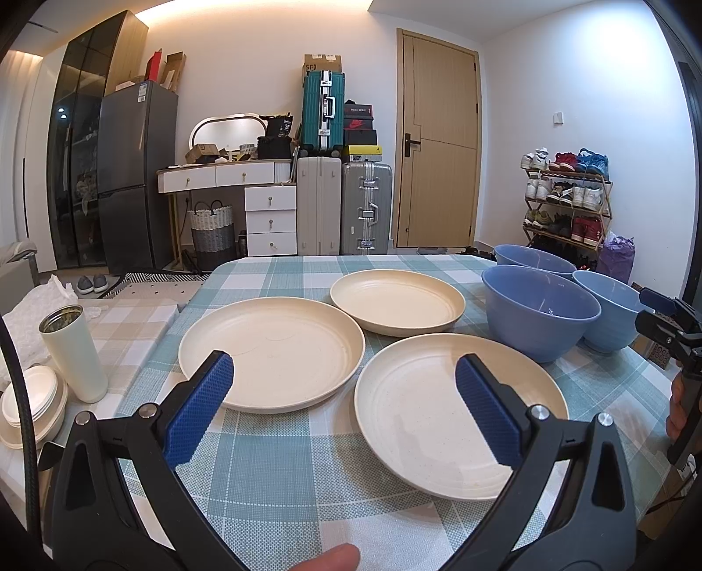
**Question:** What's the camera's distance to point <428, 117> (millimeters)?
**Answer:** Roughly 2554 mm.

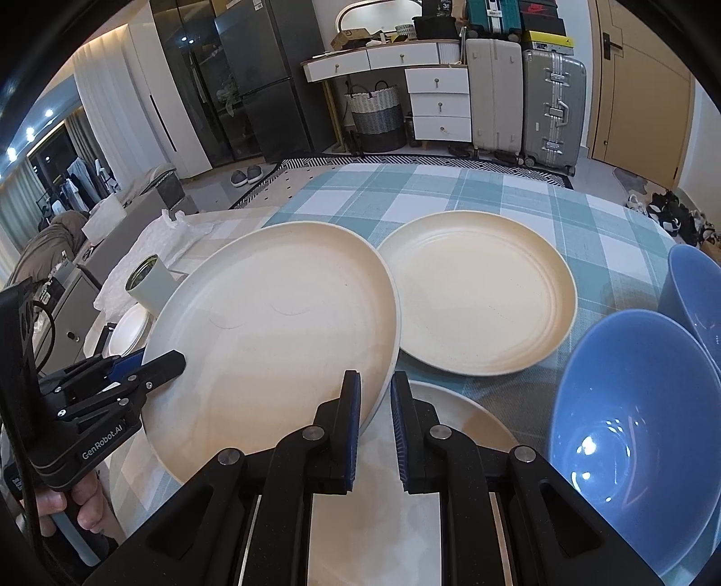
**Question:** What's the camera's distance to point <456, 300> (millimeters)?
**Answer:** Roughly 271 mm.

